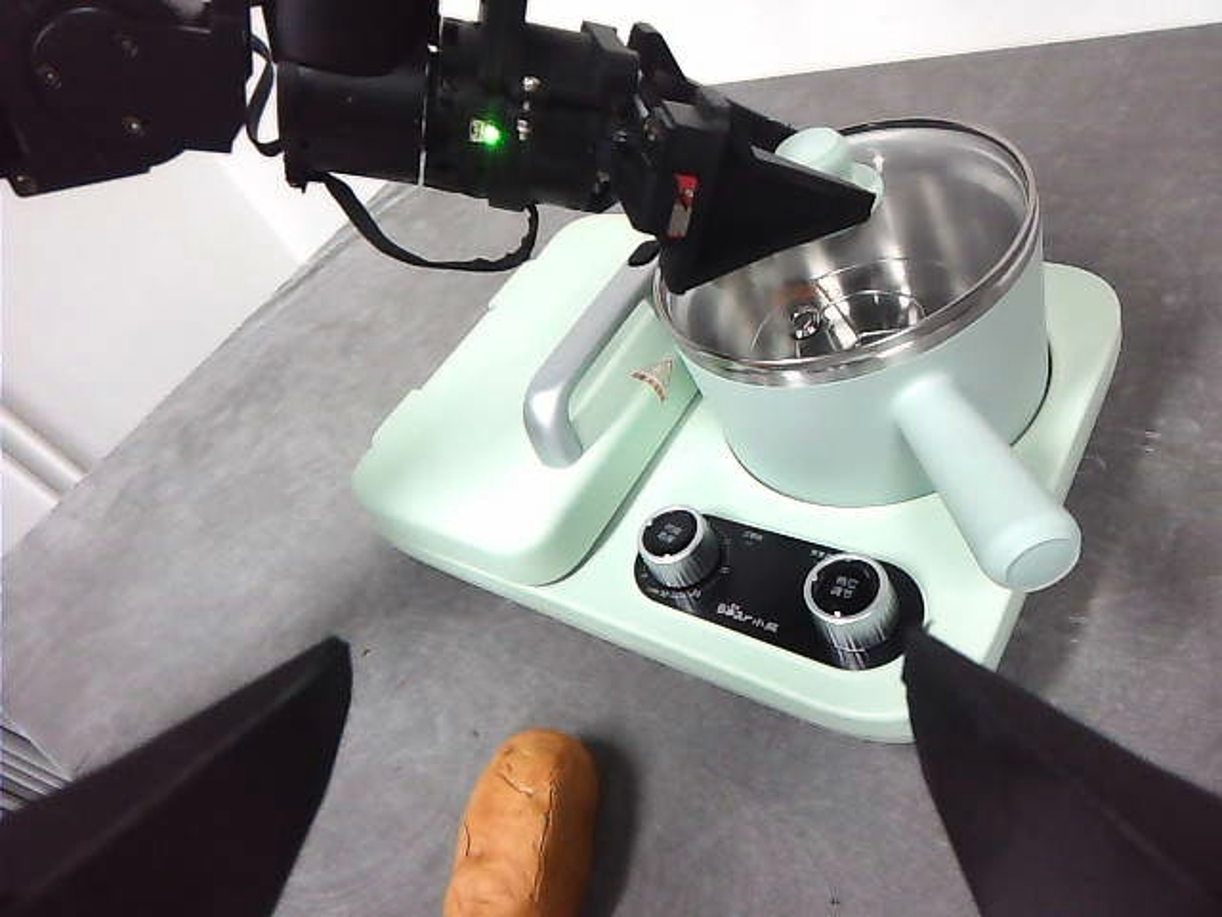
1. Any idea how wide the side handle is? I need it in m.
Best guess: 0.03 m.
2. how big is the side handle lengthwise
I need it in m.
I'd guess 0.09 m.
3. Distance of the side handle at (995, 509) relative to the potato at (524, 822)? I need it in m.
Just about 0.22 m.
